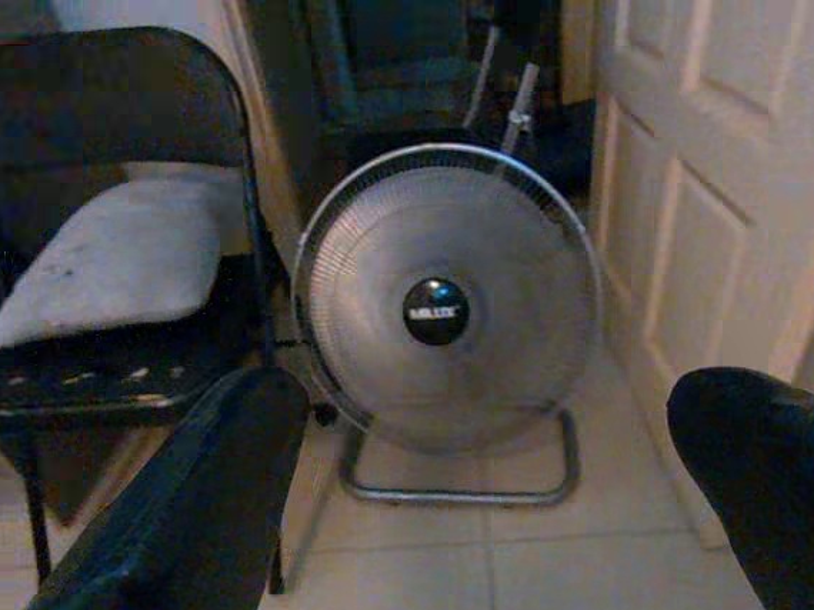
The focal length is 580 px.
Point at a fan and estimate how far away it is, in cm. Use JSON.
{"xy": [444, 292], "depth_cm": 76.4}
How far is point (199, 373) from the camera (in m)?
0.705
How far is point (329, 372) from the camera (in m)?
0.852
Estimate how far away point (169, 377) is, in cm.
70.4
